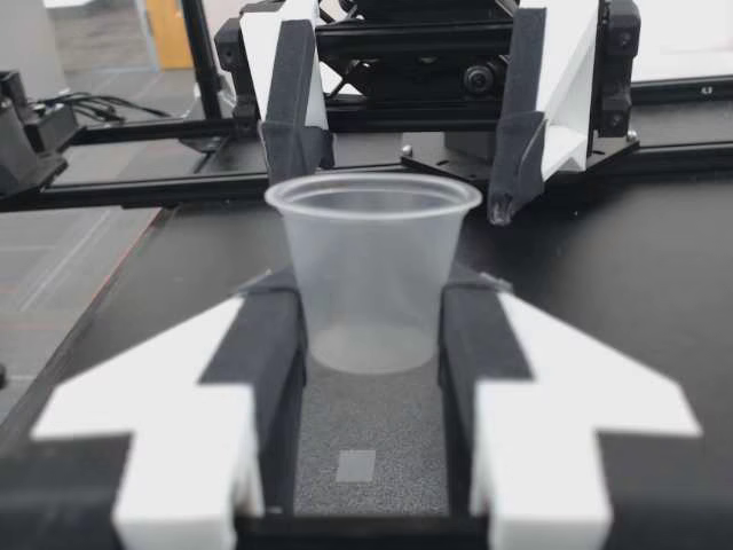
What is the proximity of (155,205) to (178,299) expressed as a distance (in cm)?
19.7

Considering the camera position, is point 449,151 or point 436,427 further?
point 449,151

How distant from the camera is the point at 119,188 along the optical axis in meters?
0.70

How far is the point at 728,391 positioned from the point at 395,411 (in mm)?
176

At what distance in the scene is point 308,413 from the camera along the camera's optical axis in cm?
40.7

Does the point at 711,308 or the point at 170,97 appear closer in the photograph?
the point at 711,308

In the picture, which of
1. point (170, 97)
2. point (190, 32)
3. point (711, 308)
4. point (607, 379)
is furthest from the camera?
point (170, 97)

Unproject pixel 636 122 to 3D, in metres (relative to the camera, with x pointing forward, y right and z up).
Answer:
(0.715, 0.268, 0.161)

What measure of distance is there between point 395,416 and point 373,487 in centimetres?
5.2

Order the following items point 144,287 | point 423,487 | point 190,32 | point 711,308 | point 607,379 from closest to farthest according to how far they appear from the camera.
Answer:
1. point 607,379
2. point 423,487
3. point 711,308
4. point 144,287
5. point 190,32

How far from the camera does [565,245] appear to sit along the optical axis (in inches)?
21.20

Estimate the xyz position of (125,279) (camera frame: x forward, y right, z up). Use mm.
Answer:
(573, -187, 5)

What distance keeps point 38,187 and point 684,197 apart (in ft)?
1.91

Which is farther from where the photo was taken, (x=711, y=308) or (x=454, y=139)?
(x=454, y=139)

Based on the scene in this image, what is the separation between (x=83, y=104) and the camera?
846mm

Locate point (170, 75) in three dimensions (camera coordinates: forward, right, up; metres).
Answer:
(3.649, -0.966, 1.055)

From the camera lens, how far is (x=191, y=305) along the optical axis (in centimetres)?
52.5

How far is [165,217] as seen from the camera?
0.67 metres

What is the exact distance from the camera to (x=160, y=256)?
0.60 metres

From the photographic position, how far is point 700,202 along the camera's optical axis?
1.882 feet

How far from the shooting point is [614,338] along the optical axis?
1.425 feet

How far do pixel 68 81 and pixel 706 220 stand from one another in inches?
150.44

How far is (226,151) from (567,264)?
0.43 m
